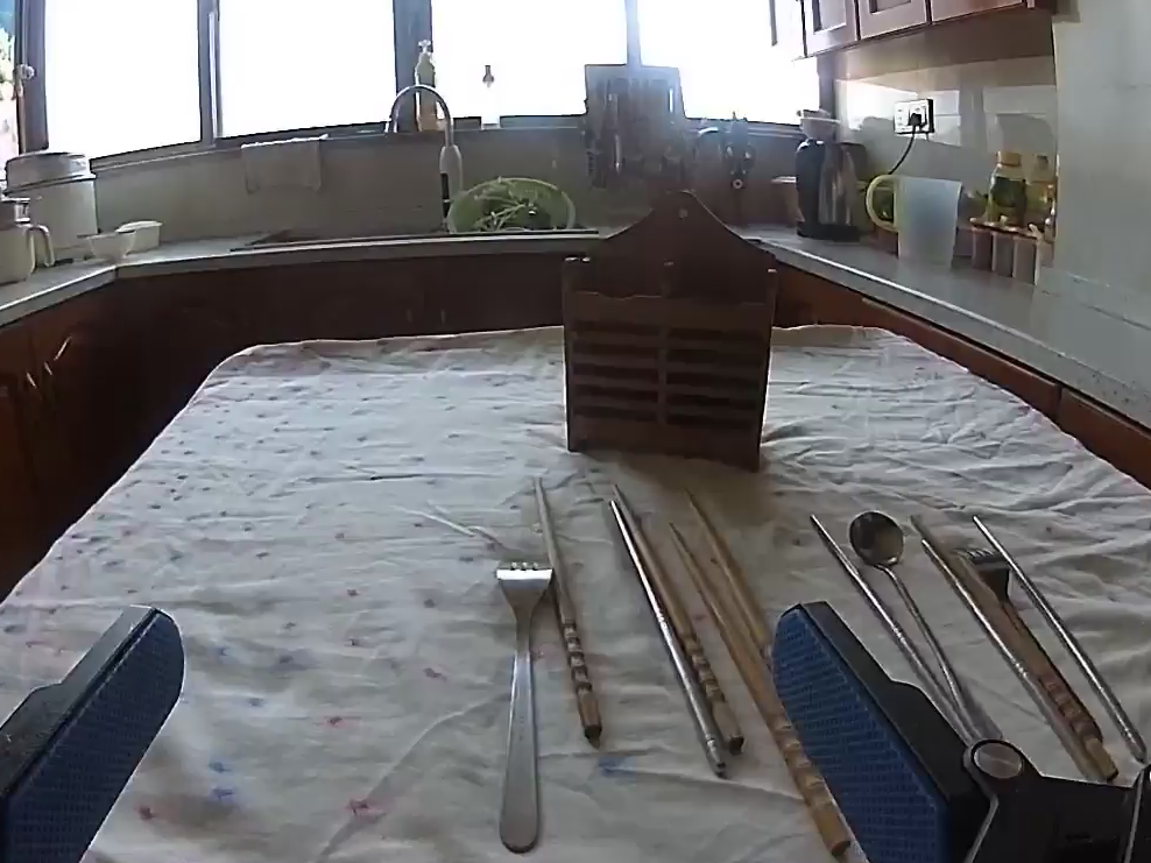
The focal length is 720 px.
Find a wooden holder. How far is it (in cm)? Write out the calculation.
Location: (670, 309)
Opposite edges: (564, 316), (771, 335)
Size in the image = √((771 - 564)² + (335 - 316)²) = 208 px
Real size ≈ 14.5 cm
Distance = focal length × real size / size in the image = 720 × 14.5 / 208 = 50.2 cm
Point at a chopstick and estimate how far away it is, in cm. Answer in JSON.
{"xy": [748, 656], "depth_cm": 28.9}
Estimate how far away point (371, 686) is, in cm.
28.6
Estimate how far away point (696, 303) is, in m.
0.463
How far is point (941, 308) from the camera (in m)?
0.774
